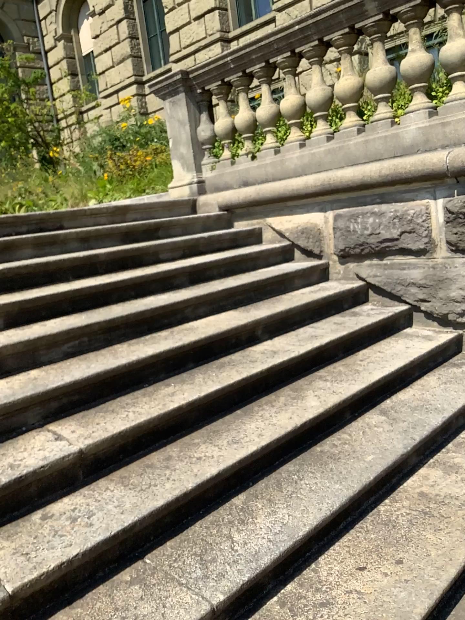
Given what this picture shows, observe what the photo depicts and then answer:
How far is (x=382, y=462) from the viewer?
80.7 inches

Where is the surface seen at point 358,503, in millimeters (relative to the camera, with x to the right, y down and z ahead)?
(486, 767, 1991)

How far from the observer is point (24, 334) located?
241 centimetres

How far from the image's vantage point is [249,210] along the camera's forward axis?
13.1 feet

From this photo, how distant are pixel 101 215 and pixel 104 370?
189 centimetres

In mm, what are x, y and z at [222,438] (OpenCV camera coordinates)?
(-34, 533, 2053)

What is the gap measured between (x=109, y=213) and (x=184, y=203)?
2.05 feet

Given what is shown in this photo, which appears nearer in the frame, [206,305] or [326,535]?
[326,535]

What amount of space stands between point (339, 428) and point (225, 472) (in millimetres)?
674

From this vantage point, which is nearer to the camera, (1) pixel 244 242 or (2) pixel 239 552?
(2) pixel 239 552

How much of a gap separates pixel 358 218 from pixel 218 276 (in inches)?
39.1

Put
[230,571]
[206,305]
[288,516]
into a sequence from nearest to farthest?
1. [230,571]
2. [288,516]
3. [206,305]

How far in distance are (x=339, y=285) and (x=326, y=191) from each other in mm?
731

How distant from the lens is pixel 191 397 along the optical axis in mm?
2150

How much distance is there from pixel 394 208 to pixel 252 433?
6.08 feet

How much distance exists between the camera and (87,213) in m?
3.83

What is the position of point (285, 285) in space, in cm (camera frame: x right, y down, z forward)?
(38, -12, 359)

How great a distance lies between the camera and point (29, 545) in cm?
148

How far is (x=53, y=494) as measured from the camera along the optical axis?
5.78ft

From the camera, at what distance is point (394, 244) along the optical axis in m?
3.32

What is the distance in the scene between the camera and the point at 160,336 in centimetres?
263

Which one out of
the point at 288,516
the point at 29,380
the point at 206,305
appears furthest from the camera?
the point at 206,305

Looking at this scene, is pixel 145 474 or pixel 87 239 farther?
pixel 87 239
